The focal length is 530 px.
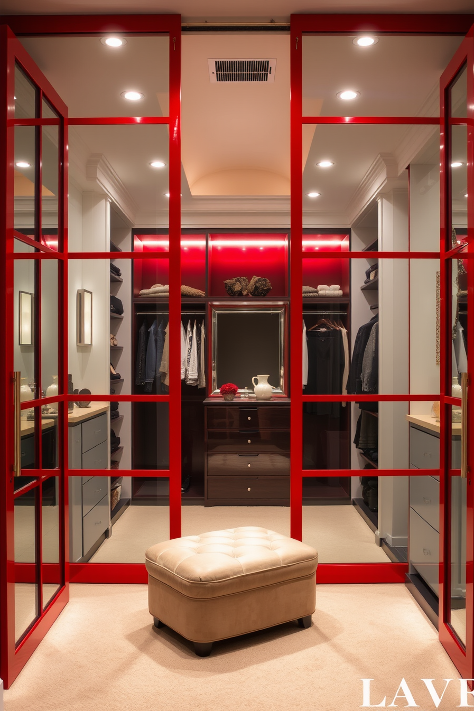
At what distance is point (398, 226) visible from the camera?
108 inches

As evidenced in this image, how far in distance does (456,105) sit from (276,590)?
2198 millimetres

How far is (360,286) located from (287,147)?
2.46 metres

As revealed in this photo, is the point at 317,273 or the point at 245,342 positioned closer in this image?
the point at 317,273

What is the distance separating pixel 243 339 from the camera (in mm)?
5147

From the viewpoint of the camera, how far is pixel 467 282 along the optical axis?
202 cm

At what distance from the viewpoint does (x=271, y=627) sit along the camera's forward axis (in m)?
2.38

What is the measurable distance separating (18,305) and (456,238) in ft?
5.93

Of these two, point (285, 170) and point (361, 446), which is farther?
point (285, 170)

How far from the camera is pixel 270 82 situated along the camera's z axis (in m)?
3.28

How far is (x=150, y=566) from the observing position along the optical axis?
234 cm

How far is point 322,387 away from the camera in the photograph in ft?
8.98

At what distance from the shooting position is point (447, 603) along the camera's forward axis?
221 centimetres

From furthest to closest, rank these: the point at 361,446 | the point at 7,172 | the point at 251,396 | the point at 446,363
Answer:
1. the point at 251,396
2. the point at 361,446
3. the point at 446,363
4. the point at 7,172

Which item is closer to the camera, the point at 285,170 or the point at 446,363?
the point at 446,363

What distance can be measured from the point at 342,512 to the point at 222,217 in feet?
10.9

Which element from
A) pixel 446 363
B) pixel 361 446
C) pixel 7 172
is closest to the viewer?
pixel 7 172

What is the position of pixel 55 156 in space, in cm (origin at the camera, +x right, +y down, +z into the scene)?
(-86, -94, 254)

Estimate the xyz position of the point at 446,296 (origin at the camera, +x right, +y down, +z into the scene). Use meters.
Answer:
(0.93, -0.26, 2.36)

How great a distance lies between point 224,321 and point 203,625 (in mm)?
3364

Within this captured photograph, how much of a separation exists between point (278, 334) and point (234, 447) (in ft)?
3.89

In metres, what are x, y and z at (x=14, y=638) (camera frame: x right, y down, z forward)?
(-0.82, 1.04, 1.96)

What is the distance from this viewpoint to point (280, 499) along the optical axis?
178 inches
